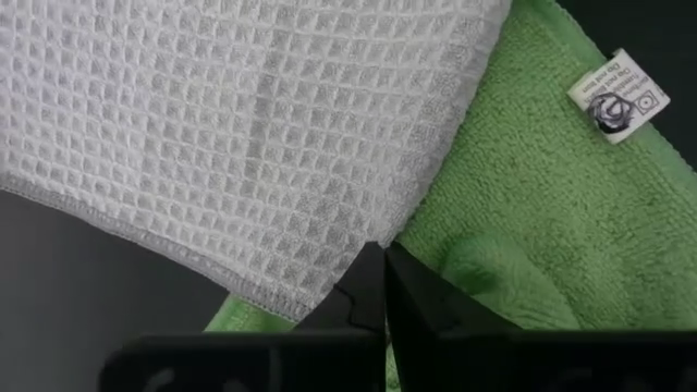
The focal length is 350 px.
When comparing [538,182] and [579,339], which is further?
[538,182]

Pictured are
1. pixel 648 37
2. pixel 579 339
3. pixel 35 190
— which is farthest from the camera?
pixel 35 190

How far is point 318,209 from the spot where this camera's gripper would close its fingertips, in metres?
0.03

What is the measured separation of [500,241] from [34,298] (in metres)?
0.21

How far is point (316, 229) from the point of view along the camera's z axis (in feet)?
0.40

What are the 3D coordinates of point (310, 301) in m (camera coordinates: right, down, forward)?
(-0.014, 0.035, 0.122)

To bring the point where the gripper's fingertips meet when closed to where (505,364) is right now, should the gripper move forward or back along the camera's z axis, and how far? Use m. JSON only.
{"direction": "back", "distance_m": 0.072}

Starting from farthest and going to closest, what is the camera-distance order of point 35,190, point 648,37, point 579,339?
1. point 35,190
2. point 648,37
3. point 579,339

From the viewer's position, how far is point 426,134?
0.11 metres

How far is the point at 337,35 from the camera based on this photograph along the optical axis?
0.365ft

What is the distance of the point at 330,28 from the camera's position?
11.1cm

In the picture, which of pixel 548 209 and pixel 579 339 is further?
pixel 548 209

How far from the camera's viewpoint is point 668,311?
105 mm

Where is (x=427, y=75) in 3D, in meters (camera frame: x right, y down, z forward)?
(0.023, -0.037, 0.105)

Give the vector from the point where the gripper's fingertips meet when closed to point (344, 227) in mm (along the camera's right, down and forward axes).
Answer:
(-12, -10, 8)

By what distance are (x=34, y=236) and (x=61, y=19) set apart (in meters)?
0.10

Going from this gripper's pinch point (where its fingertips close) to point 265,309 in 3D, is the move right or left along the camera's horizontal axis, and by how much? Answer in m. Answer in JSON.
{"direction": "left", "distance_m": 0.042}

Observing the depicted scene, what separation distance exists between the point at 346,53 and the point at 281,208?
0.06 metres

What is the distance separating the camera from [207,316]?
15.1 centimetres

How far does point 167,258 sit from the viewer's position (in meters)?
0.15

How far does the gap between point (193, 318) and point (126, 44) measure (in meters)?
0.11

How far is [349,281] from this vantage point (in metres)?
0.08

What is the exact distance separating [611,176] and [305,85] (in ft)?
0.32

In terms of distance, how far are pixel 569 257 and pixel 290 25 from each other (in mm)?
115

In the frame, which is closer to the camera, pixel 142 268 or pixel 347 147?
pixel 347 147

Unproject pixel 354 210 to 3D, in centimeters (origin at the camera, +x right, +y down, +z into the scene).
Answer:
(0.1, 0.4, 11.6)

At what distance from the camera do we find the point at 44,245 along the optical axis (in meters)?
0.16
